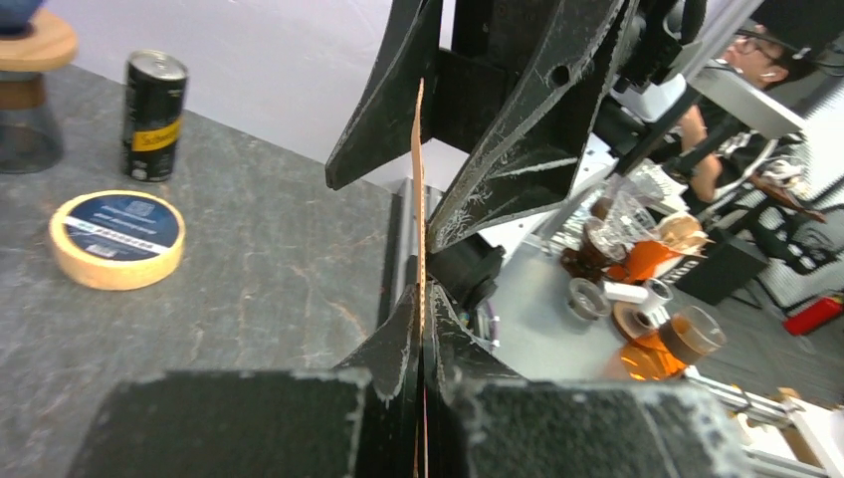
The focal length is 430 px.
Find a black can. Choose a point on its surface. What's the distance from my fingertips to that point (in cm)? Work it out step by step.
Where the fingertips would meet: pixel (423, 294), depth: about 14.9 cm
Black can: pixel (156, 72), depth: about 43.6 cm
Forward = object depth - fingertip depth = 43.6 - 14.9 = 28.7 cm
Right of the fingertips: about -27.7 cm
Down from the fingertips: about -19.1 cm
Straight-line distance = sqrt(forward^2 + right^2 + down^2) = sqrt(28.7^2 + (-27.7)^2 + (-19.1)^2) = 44.2 cm
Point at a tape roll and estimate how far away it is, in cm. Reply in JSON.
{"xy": [115, 233], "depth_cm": 41.1}
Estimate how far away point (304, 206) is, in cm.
61.9
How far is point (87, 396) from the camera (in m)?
0.34
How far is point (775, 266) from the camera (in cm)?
339.4
